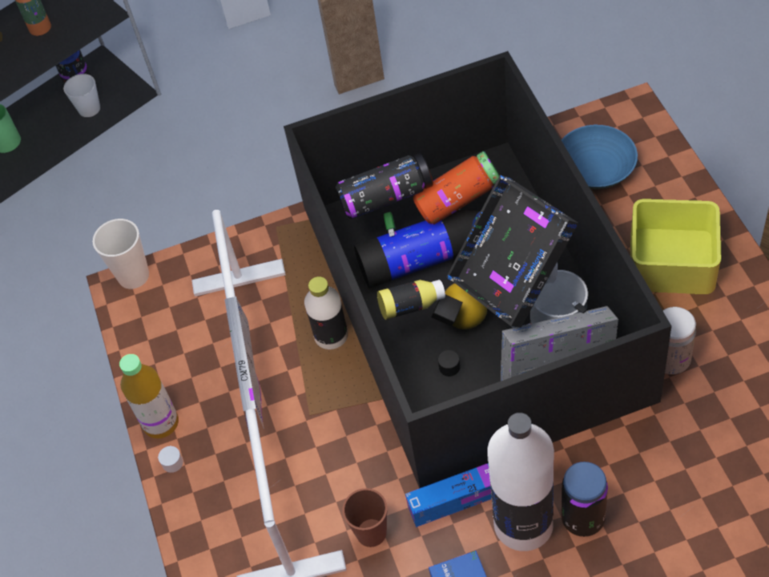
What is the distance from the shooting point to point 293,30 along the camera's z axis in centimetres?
371.0

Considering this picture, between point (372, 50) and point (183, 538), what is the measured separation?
1.859 meters

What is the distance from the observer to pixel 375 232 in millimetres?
2219

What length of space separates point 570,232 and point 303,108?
1818 mm

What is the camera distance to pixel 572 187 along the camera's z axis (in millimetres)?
2000

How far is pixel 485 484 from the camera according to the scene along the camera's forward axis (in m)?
1.875

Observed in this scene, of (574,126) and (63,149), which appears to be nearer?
(574,126)

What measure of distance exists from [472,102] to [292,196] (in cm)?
123.2

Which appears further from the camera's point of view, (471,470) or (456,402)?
(471,470)

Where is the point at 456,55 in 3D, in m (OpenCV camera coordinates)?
(0.203, -0.658, 3.583)

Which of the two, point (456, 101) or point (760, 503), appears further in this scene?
point (456, 101)

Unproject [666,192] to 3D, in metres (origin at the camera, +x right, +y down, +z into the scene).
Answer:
(0.490, -0.167, 2.205)

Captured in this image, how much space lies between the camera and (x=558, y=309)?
2.084 m

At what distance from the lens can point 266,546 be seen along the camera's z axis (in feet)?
6.261

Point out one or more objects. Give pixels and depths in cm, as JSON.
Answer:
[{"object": "bottle", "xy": [413, 248], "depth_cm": 210.5}, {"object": "bin", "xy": [677, 244], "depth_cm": 213.7}]

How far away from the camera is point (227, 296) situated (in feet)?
6.365

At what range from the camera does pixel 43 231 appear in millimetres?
3377

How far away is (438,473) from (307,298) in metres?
0.351
